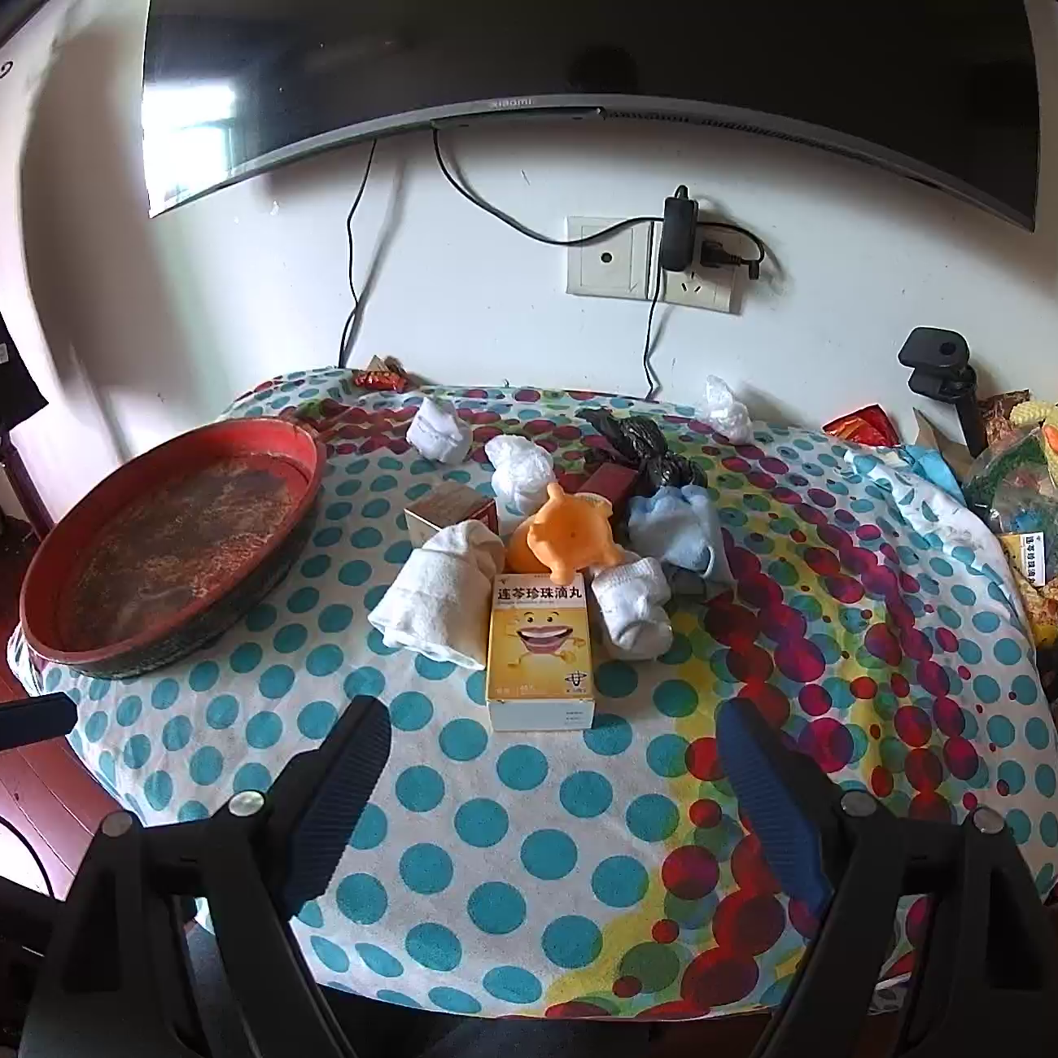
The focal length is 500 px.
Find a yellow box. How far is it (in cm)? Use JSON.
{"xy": [539, 640], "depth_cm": 24.9}
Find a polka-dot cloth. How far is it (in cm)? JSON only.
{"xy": [593, 872], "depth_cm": 18.9}
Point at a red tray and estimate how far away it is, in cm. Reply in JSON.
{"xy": [191, 531], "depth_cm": 36.5}
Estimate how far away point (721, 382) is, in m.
0.47
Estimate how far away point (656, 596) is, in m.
0.26
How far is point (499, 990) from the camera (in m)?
0.15
